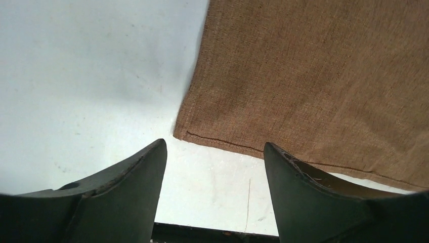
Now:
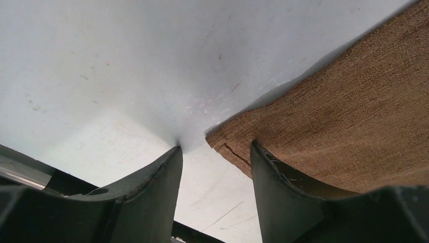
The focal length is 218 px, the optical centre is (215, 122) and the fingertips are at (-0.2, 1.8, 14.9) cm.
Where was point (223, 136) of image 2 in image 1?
[181, 127]
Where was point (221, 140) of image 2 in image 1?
[182, 130]
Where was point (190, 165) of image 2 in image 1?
[181, 164]
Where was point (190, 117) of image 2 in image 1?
[151, 125]
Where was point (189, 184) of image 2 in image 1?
[193, 182]
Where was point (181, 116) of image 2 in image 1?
[145, 128]
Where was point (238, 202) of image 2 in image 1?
[247, 182]
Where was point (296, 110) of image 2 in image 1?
[212, 80]
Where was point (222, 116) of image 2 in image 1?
[170, 113]
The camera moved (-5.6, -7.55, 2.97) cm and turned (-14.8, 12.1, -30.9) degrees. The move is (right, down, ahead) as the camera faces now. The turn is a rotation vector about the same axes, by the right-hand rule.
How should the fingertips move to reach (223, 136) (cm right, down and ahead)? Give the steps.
In image 1: (181, 127)
Lens distortion: small
Corrected for the turn = (181, 127) rotated by (14.8, -12.1, 30.9) degrees = (150, 38)
Parallax in y = 38 - 136 = -98 px
Pixels from centre = 38 - 122 = -84 px
Depth = (focal length × move down - pixels from centre × move ahead) / parallax = (218 × (-7.55) - (-84) × 2.97) / (-98) = (-1645.9 - (-249.48)) / (-98) = -1396.42 / (-98) = 14.2 cm
Right of the camera = (x - centre x) × depth / focal length = (223 - 215) × 14.2 / 218 = 0.5 cm
Down from the camera = (y - centre y) × depth / focal length = (136 - 122) × 14.2 / 218 = 0.9 cm
Offset = (right, down, depth) - fingertips = (0.5, 0.9, 14.2) - (-0.2, 1.8, 14.9) = (0.7, -0.9, -0.7) cm
Between the fingers? maybe
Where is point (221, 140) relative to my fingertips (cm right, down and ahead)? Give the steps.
In image 1: (182, 130)
Lens distortion: small
Corrected for the turn = (182, 130) rotated by (14.8, -12.1, 30.9) degrees = (149, 41)
Parallax in y = 41 - 140 = -99 px
Pixels from centre = 41 - 122 = -81 px
Depth = (focal length × move down - pixels from centre × move ahead) / parallax = (218 × (-7.55) - (-81) × 2.97) / (-99) = (-1645.9 - (-240.57)) / (-99) = -1405.33 / (-99) = 14.2 cm
Right of the camera = (x - centre x) × depth / focal length = (221 - 215) × 14.2 / 218 = 0.4 cm
Down from the camera = (y - centre y) × depth / focal length = (140 - 122) × 14.2 / 218 = 1.2 cm
Offset = (right, down, depth) - fingertips = (0.4, 1.2, 14.2) - (-0.2, 1.8, 14.9) = (0.6, -0.6, -0.7) cm
Between the fingers? yes
